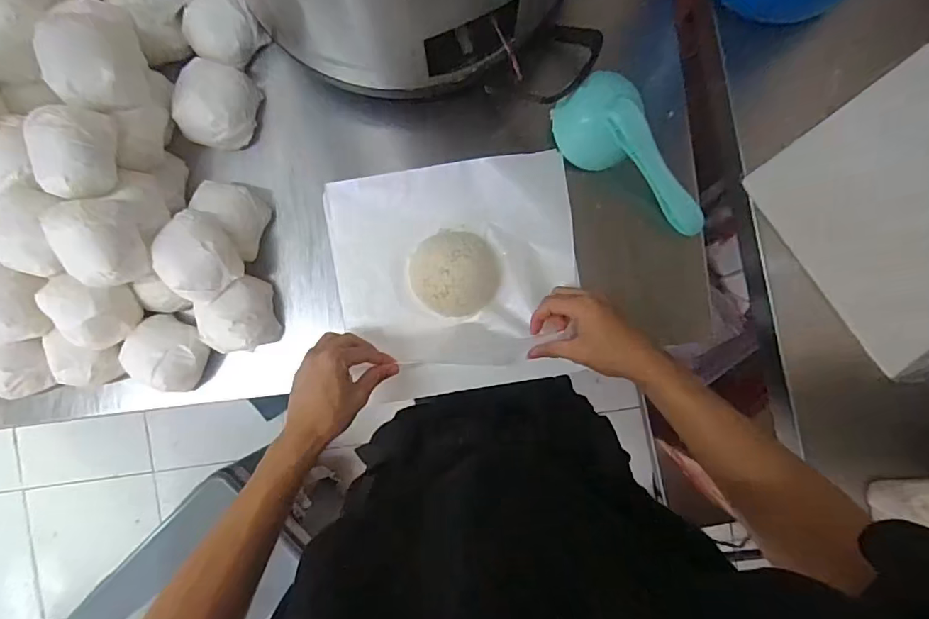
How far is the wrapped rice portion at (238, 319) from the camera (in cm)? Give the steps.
Opposite edges: (196, 325), (275, 307)
True size ≈ 9.1 cm
Size in pixels = √((275 - 196)² + (325 - 307)²) = 81 px
Focal length ≈ 500 px
Distance from the camera = focal length × true size / size in pixels = 500 × 9.1 / 81 = 56.2 cm
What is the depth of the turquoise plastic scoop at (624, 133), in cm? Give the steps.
Opposite edges: (596, 71), (685, 236)
True size ≈ 19.6 cm
Size in pixels = √((685 - 596)² + (236 - 71)²) = 187 px
Distance from the camera = focal length × true size / size in pixels = 500 × 19.6 / 187 = 52.4 cm
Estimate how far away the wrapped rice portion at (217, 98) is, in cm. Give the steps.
Opposite edges: (216, 62), (216, 149)
True size ≈ 9.6 cm
Size in pixels = 149 - 62 = 87 px
Distance from the camera = focal length × true size / size in pixels = 500 × 9.6 / 87 = 55.2 cm
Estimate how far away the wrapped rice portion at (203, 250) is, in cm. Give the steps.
Opposite edges: (167, 222), (223, 292)
True size ≈ 9.3 cm
Size in pixels = √((223 - 167)² + (292 - 222)²) = 90 px
Distance from the camera = focal length × true size / size in pixels = 500 × 9.3 / 90 = 51.7 cm
